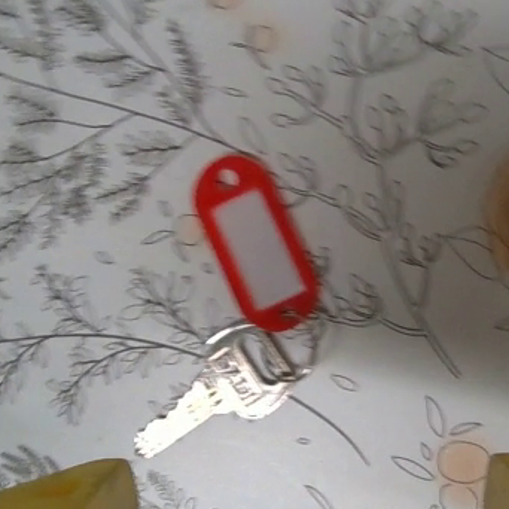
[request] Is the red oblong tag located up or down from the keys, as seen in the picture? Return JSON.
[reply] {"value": "up"}
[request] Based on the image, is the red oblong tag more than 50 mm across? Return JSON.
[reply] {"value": false}
